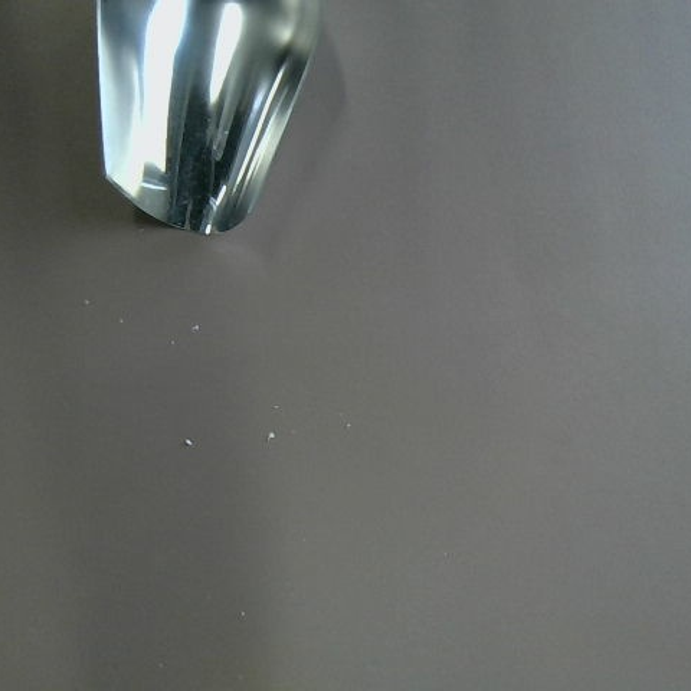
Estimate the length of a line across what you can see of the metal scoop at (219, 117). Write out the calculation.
True size ≈ 8.1 cm
Edges: (102, 117), (288, 117)
Apparent size = 288 − 102 = 186 px
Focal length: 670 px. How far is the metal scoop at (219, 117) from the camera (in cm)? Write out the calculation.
Depth = focal length × true size / apparent size = 670 × 8.1 / 186 = 29.2 cm
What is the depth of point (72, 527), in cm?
32.0
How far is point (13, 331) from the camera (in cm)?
31.9
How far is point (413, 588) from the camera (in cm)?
32.9
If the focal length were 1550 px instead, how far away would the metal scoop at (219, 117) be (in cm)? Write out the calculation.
Depth = focal length × true size / apparent size = 1550 × 8.1 / 186 = 67.5 cm
